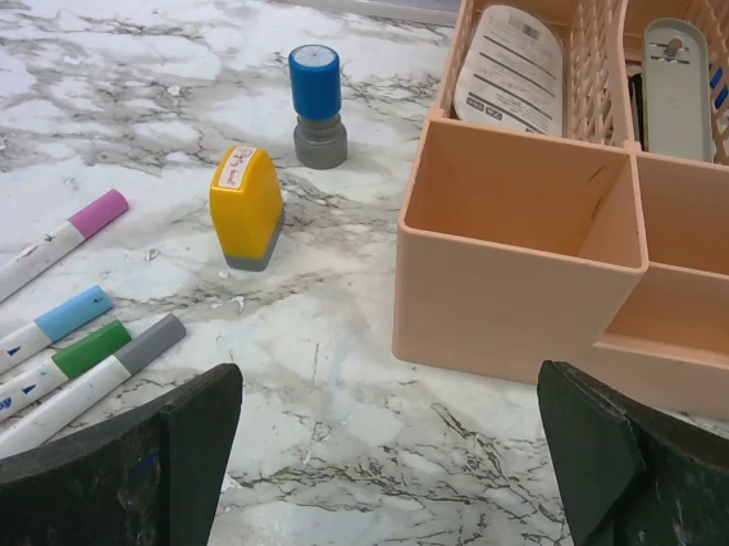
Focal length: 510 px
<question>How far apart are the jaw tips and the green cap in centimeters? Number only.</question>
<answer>15.3</answer>
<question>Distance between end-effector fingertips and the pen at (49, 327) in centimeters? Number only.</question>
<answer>17.8</answer>
